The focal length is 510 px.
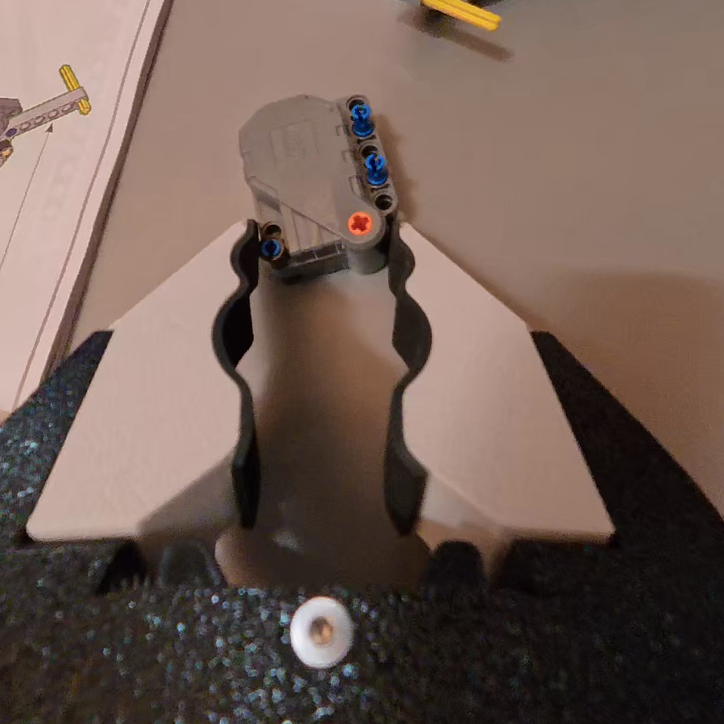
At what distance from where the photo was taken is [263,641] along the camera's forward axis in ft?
0.18

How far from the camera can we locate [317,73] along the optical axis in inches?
6.26

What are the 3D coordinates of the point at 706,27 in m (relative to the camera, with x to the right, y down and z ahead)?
(0.105, -0.104, 0.150)

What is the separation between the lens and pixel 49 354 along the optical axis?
0.15 meters

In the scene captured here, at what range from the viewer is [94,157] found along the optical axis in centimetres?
16.0

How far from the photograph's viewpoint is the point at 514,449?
3.05 inches

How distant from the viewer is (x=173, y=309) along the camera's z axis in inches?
3.82

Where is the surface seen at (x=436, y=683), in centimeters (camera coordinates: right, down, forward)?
(0.6, 2.8, 5.3)

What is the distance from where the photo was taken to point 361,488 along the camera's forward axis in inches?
5.69

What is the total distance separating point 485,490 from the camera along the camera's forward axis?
72 mm

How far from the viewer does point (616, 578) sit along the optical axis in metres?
0.07

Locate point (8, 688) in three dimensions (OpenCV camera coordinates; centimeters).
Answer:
(-3.2, 2.9, 4.9)

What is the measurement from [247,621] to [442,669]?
0.062ft
